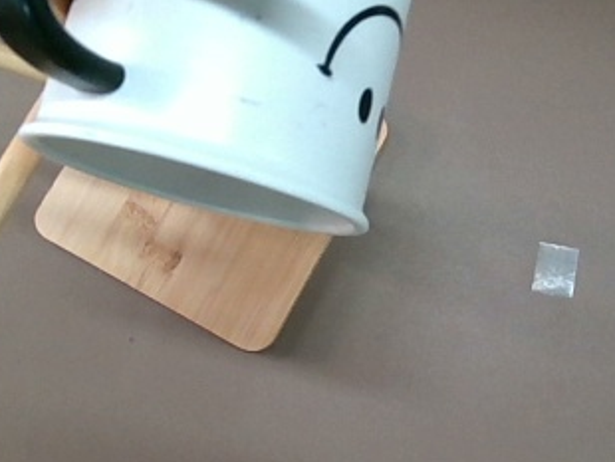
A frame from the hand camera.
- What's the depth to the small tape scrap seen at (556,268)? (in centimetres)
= 44.4
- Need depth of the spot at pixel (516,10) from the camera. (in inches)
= 18.6
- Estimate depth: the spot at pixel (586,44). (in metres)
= 0.466
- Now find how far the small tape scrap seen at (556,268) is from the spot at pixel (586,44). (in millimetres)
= 142
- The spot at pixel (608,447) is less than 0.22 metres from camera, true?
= no
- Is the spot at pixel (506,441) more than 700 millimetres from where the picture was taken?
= no
